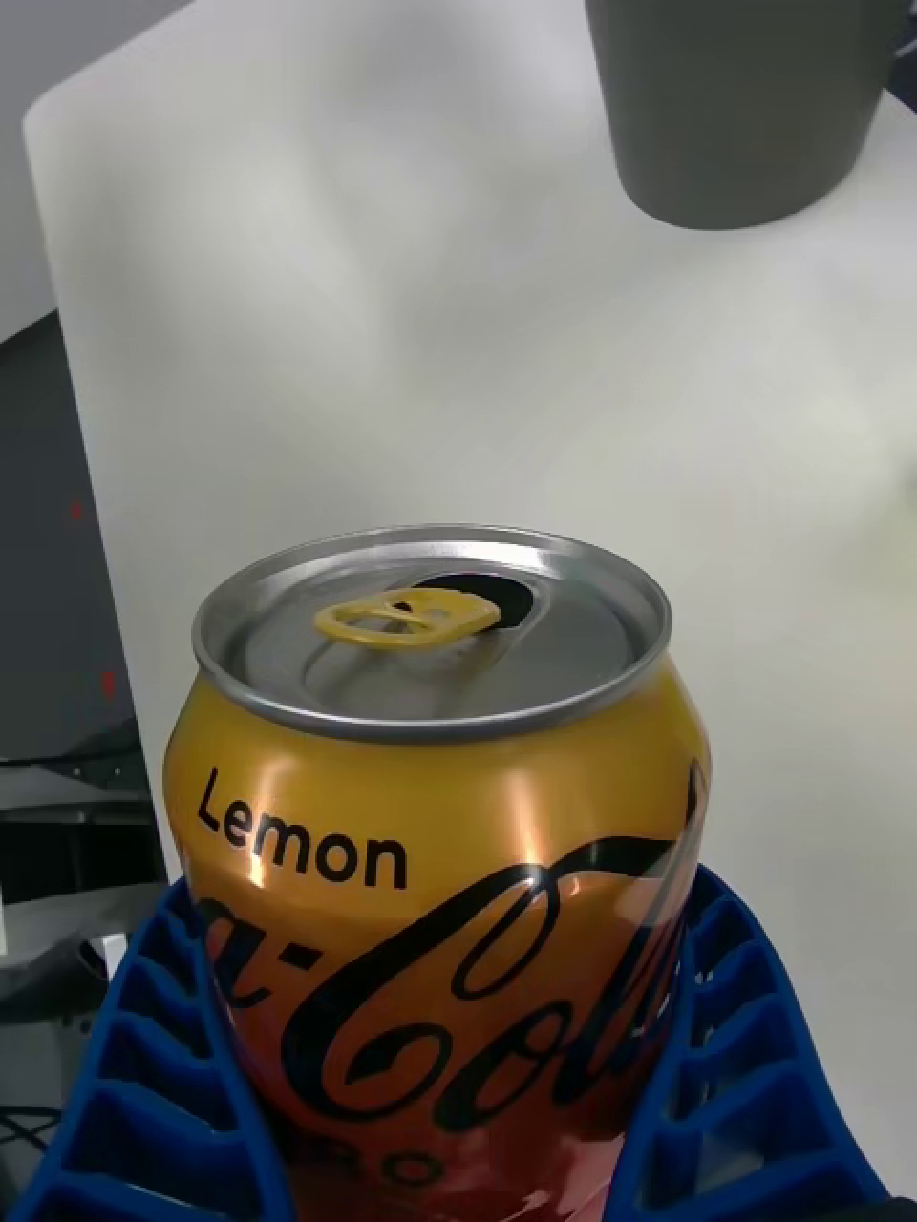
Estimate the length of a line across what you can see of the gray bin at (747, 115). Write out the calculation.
Physical span ≈ 15.9 cm
Edges: (606, 115), (874, 115)
Apparent span = 874 − 606 = 268 px
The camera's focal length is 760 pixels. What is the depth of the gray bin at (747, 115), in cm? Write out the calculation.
Depth = focal length × physical span / apparent span = 760 × 15.9 / 268 = 45.1 cm
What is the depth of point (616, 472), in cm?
44.9
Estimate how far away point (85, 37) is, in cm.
135.7
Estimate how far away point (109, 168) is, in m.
0.732
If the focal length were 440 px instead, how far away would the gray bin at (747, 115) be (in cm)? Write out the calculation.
Depth = focal length × physical span / apparent span = 440 × 15.9 / 268 = 26.1 cm
